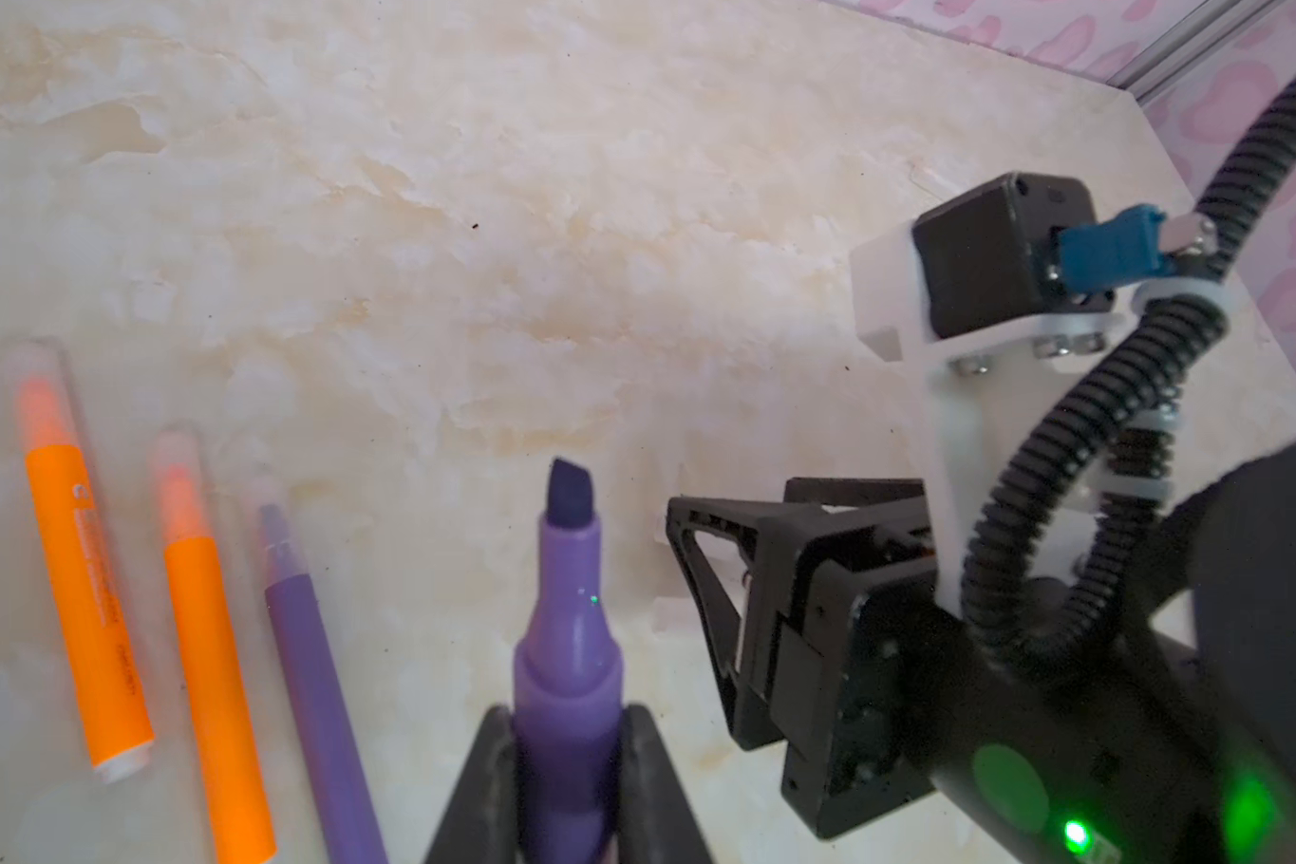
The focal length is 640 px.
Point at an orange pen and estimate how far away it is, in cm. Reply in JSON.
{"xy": [108, 693], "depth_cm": 18.7}
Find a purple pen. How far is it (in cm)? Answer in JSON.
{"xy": [571, 666], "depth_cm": 8.0}
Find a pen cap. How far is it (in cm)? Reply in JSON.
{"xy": [32, 357], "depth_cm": 22.5}
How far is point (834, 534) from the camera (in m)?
0.16
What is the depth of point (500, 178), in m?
0.33
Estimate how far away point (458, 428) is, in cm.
26.8
